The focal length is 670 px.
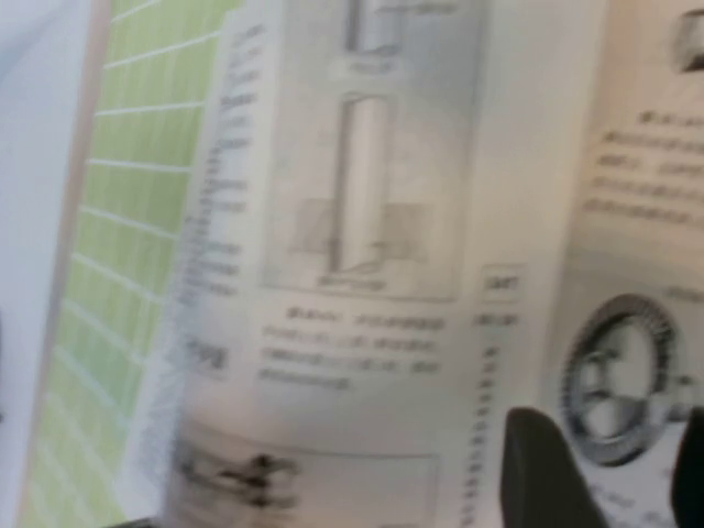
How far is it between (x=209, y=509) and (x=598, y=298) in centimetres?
12.6

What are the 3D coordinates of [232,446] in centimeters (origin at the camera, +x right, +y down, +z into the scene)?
(-3.4, 4.8, 19.2)

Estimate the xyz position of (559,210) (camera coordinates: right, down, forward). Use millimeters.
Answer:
(60, -19, 191)

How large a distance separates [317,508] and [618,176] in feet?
0.405

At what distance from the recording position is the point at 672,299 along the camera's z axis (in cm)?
17.1

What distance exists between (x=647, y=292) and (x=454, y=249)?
0.167ft

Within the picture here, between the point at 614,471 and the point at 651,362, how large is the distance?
0.101ft

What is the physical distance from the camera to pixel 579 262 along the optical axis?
0.189m

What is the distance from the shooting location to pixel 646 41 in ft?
0.610

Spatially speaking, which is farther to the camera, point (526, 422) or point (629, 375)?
point (629, 375)

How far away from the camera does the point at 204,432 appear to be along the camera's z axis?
0.650ft

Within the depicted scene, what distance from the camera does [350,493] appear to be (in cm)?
18.4

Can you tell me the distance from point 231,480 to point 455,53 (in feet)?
0.452

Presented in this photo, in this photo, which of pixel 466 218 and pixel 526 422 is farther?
pixel 466 218

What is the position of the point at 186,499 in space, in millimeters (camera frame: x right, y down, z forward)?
(-49, 66, 201)

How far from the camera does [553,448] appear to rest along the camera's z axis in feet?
0.322

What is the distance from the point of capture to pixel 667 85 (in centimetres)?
18.2

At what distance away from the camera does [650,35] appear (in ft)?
0.607

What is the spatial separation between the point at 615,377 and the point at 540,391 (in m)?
0.021

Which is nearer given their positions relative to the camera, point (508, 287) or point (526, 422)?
point (526, 422)

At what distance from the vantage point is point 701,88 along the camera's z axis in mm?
174
